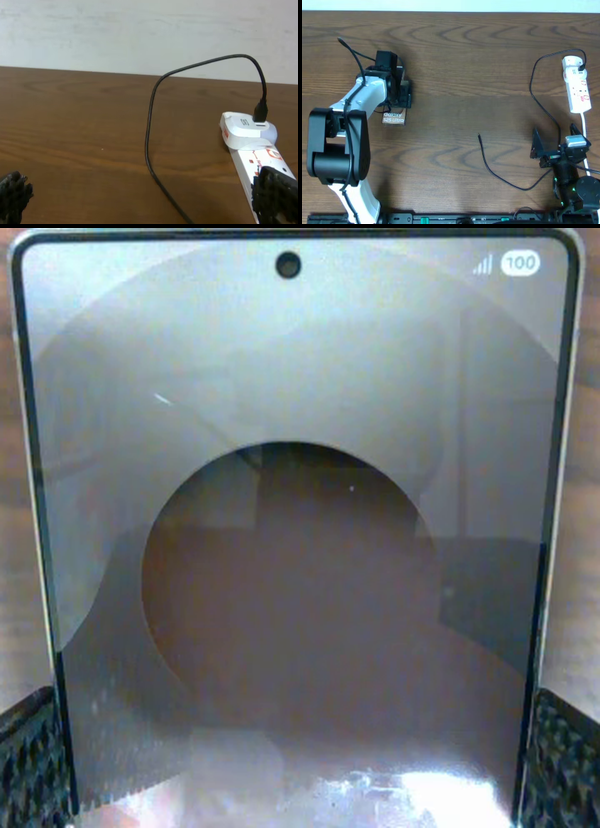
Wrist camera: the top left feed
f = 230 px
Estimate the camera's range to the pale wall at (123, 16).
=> 54.2 centimeters.
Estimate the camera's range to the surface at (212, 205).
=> 28.6 centimeters.
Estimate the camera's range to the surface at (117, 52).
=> 58.8 centimeters.
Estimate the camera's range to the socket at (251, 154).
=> 33.6 centimeters.
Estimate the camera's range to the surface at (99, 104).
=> 48.2 centimeters.
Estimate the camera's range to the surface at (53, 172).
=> 32.0 centimeters.
